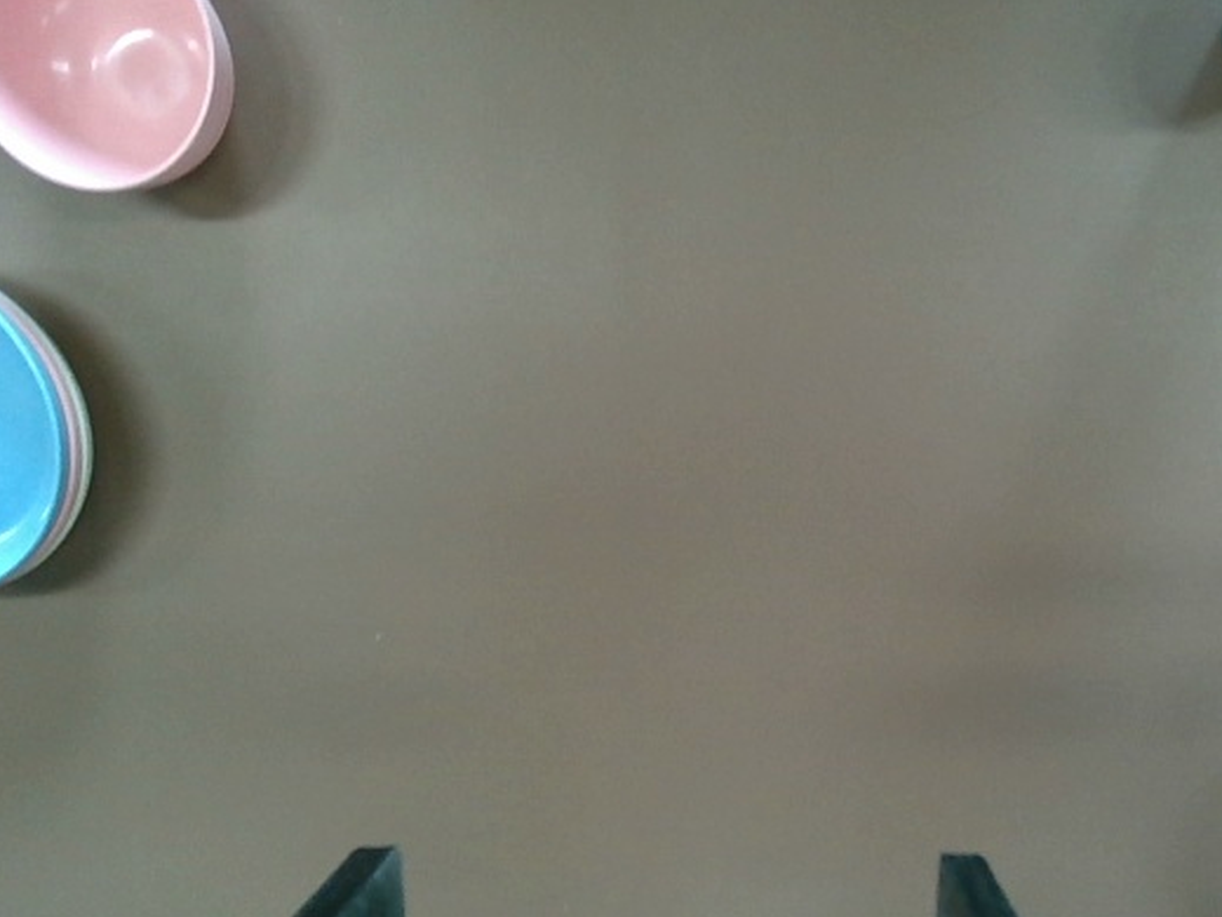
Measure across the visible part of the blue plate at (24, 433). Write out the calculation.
Physical span ≈ 13.4 cm
Opposite edges: (25, 335), (25, 567)
Span in pixels = 567 - 335 = 232 px
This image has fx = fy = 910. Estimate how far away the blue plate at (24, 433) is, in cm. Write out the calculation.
Distance from the camera = focal length × physical span / span in pixels = 910 × 13.4 / 232 = 52.6 cm
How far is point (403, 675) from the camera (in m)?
0.58
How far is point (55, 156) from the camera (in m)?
0.49
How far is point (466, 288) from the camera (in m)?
0.53
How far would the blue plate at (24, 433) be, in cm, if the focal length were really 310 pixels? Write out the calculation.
Distance from the camera = focal length × physical span / span in pixels = 310 × 13.4 / 232 = 17.9 cm
